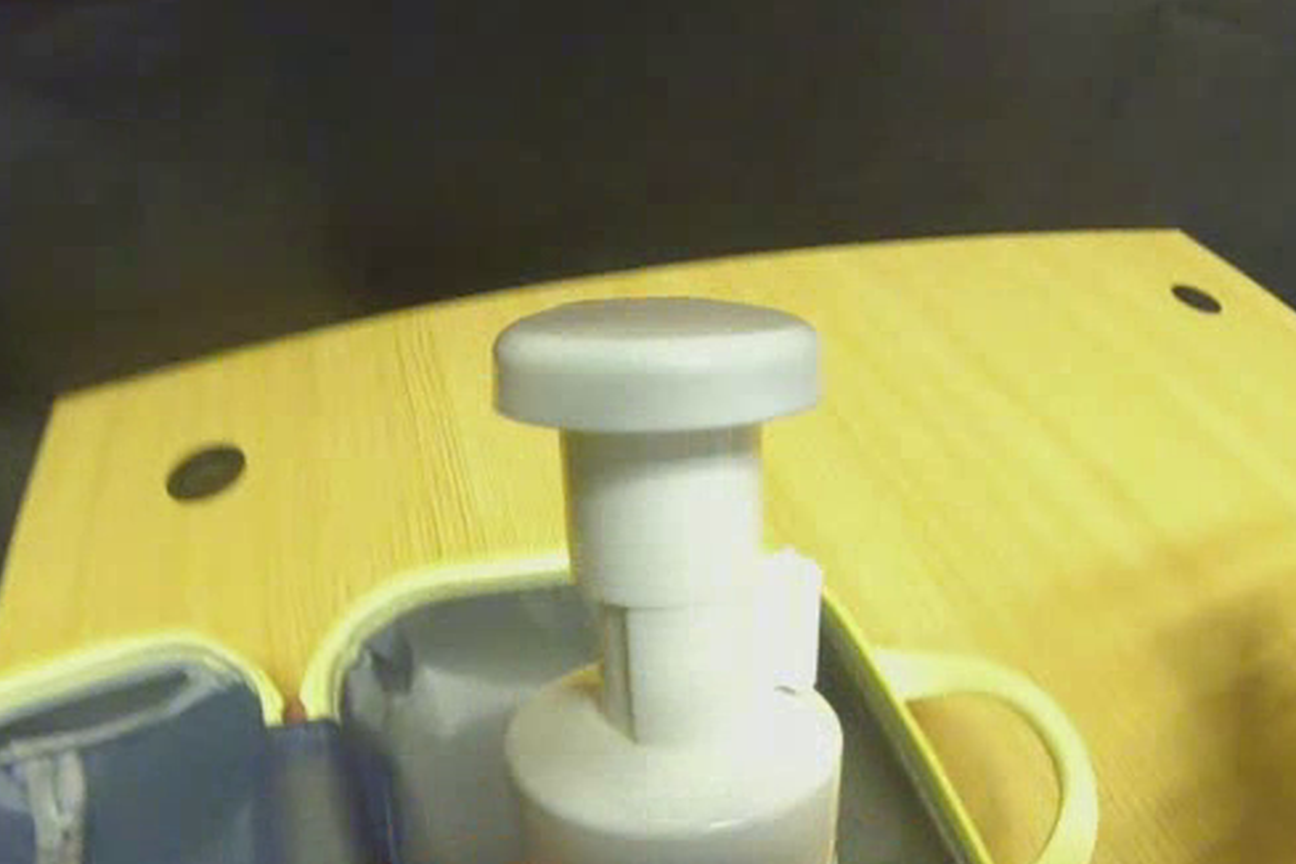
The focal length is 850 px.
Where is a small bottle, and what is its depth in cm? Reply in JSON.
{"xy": [671, 751], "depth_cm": 10.0}
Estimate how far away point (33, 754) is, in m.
0.30
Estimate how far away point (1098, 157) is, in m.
0.65
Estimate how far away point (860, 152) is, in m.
0.57
